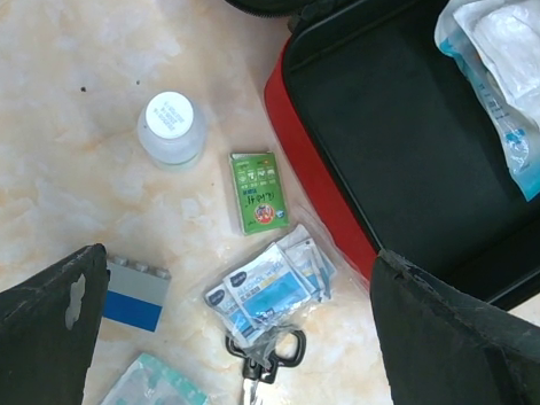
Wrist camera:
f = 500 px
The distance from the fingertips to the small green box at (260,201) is 23 cm.
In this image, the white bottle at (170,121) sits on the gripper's left.
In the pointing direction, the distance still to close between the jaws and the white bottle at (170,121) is 14 cm.
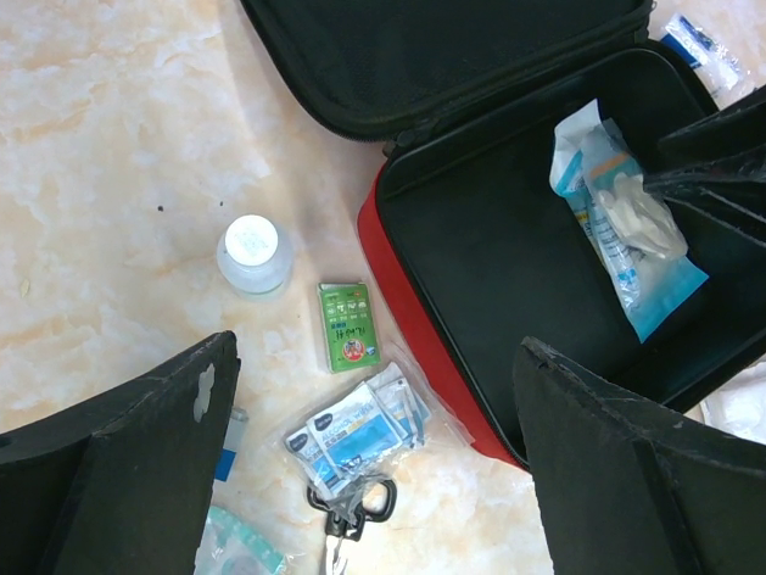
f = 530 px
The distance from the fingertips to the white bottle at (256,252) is 15 cm.
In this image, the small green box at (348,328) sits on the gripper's left.
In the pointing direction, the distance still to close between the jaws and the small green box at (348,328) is 13 cm.
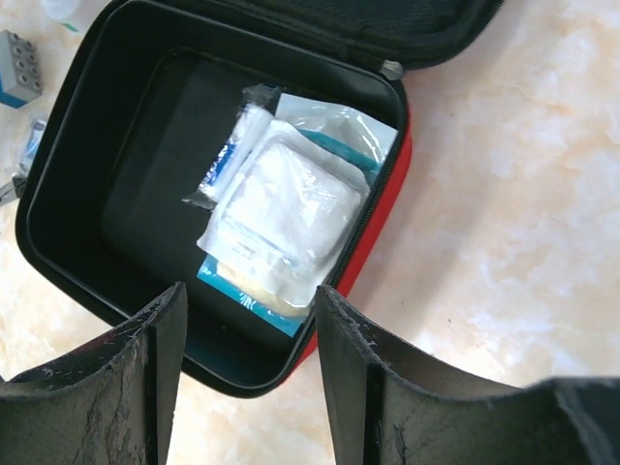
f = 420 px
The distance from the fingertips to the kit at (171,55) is 31 cm.
